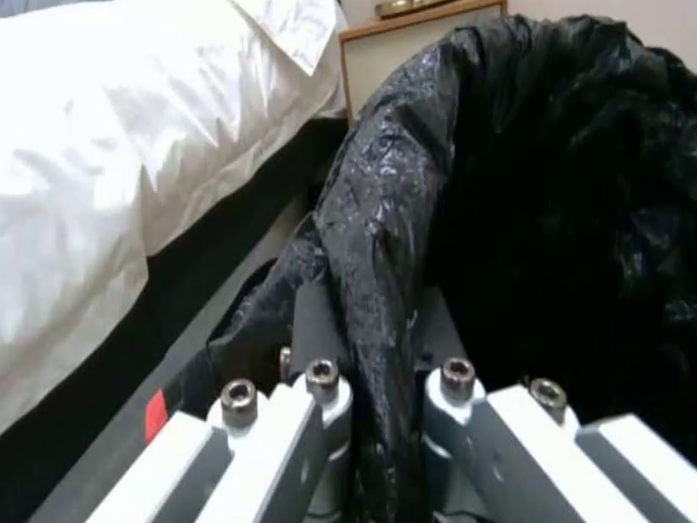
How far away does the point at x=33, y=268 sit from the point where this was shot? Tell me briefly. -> About 14.3 inches.
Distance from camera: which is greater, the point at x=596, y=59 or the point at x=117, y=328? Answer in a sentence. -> That's the point at x=117, y=328.
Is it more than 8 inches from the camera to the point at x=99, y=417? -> yes
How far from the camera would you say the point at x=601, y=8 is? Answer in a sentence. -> It's roughly 44.5 inches from the lens.
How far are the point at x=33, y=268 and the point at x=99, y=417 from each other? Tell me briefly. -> About 6.9 inches.
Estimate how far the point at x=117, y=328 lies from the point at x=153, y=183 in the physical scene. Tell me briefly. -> Just about 5.6 inches.
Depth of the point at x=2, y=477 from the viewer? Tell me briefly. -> Somewhere near 14.5 inches.
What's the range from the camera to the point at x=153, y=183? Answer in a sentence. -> I'd estimate 19.5 inches.
